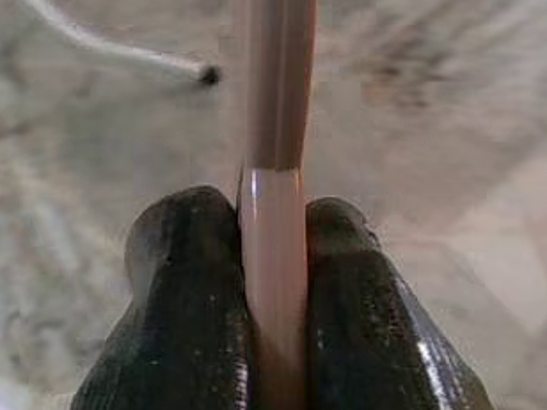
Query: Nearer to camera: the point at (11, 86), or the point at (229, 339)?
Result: the point at (229, 339)
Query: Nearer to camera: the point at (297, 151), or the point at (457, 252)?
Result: the point at (297, 151)
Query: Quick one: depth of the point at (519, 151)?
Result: 103 centimetres
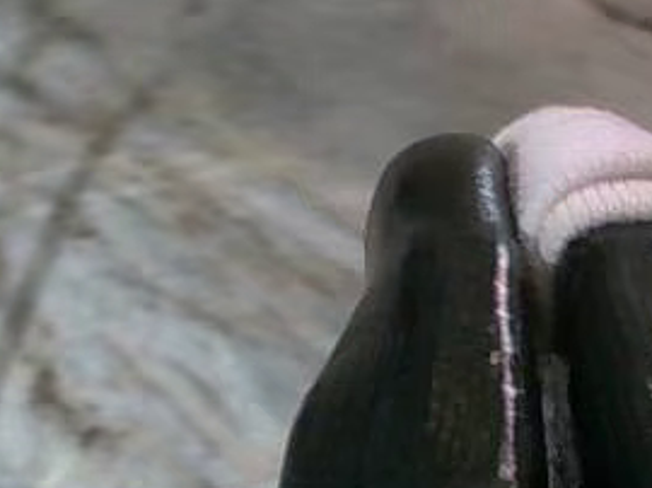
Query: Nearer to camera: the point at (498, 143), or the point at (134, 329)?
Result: the point at (498, 143)
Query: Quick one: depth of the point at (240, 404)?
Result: 78 centimetres
